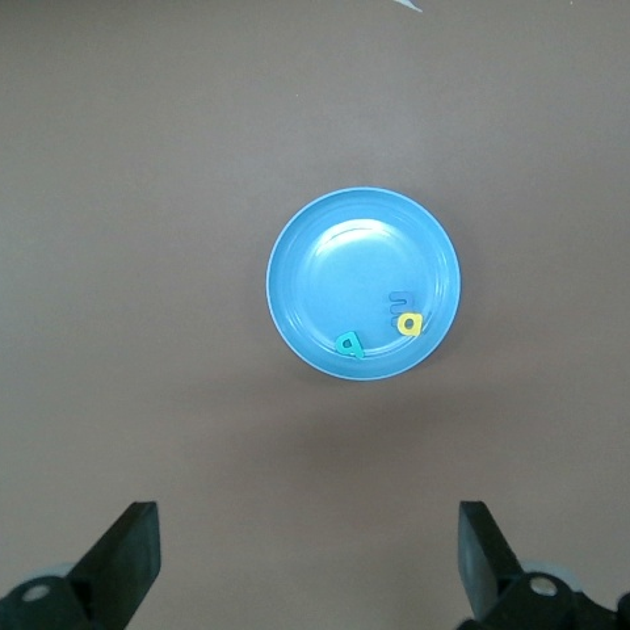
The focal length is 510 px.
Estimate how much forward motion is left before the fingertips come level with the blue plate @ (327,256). 38.1 cm
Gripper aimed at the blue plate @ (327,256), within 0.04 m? no
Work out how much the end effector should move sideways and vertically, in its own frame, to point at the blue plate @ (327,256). 0.6 cm left, then 9.7 cm up
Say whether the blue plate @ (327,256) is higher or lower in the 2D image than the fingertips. higher
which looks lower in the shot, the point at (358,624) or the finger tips the point at (358,624)
